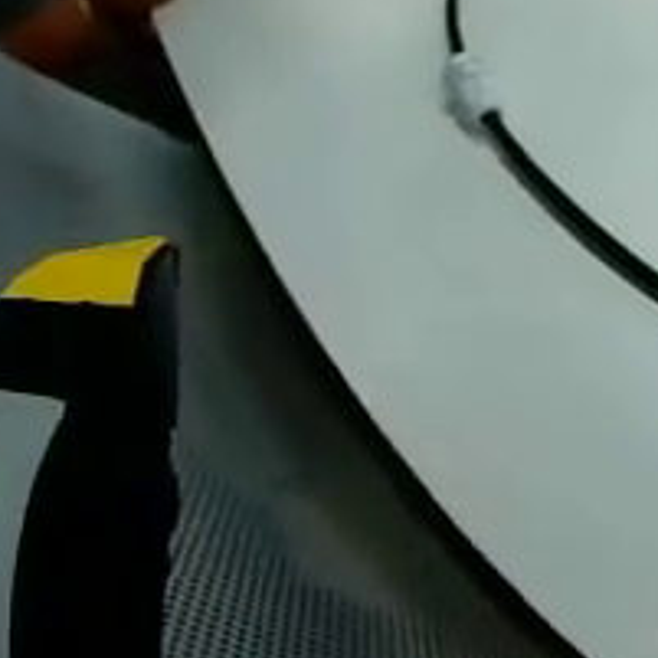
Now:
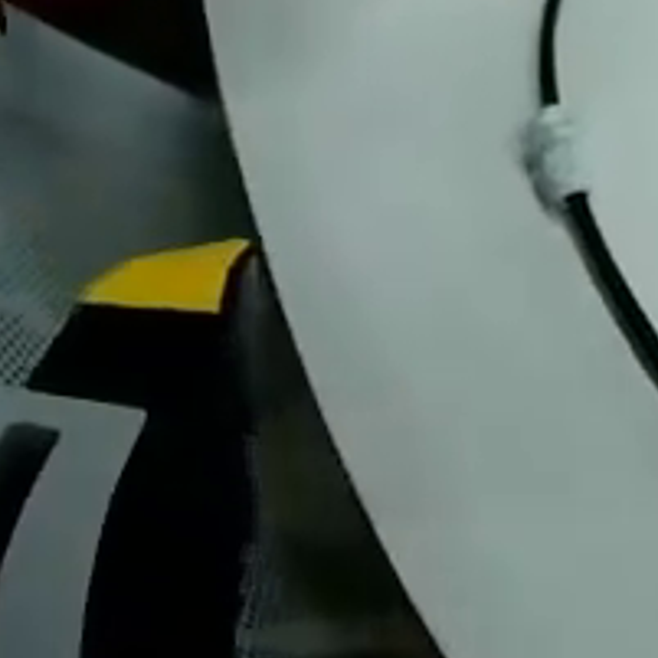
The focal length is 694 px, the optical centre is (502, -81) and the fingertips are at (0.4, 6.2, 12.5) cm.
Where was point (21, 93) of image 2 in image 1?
[32, 138]
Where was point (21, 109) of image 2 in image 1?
[34, 154]
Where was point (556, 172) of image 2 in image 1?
[469, 98]
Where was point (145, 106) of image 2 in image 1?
[140, 142]
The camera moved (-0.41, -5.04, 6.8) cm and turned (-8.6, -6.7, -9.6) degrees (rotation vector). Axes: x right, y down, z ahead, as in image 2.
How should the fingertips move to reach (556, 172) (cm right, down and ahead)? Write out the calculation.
Match in image 1: (469, 98)
Lens distortion: small
With the camera's turn undone = (469, 98) rotated by (8.6, 6.7, 9.6) degrees = (530, -11)
Disparity in y = -11 - 172 = -183 px
Pixels from centre = -11 - (-81) = 70 px
Depth = (focal length × move down - pixels from centre × move ahead) / disparity = (694 × (-5.04) - 70 × 6.8) / (-183) = (-3497.76 - 476) / (-183) = -3973.76 / (-183) = 21.7 cm
Right of the camera ≈ 1.8 cm
Down from the camera ≈ 8.3 cm
Offset = (right, down, depth) - fingertips = (1.8, 8.3, 21.7) - (0.4, 6.2, 12.5) = (1.4, 2.1, 9.2) cm
If I closed now, would that point be between the fingertips? no
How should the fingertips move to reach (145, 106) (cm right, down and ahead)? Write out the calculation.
Match in image 1: (140, 142)
Lens distortion: significant, but it mostly cancels in the depth
With the camera's turn undone = (140, 142) rotated by (8.6, 6.7, 9.6) degrees = (225, -28)
Disparity in y = -28 - 106 = -134 px
Pixels from centre = -28 - (-81) = 53 px
Depth = (focal length × move down - pixels from centre × move ahead) / disparity = (694 × (-5.04) - 53 × 6.8) / (-134) = (-3497.76 - 360.4) / (-134) = -3858.16 / (-134) = 28.8 cm
Right of the camera ≈ -16.8 cm
Down from the camera ≈ 8.8 cm
Offset = (right, down, depth) - fingertips = (-16.8, 8.8, 28.8) - (0.4, 6.2, 12.5) = (-17.2, 2.6, 16.3) cm
If I closed now, would that point be between the fingertips? no
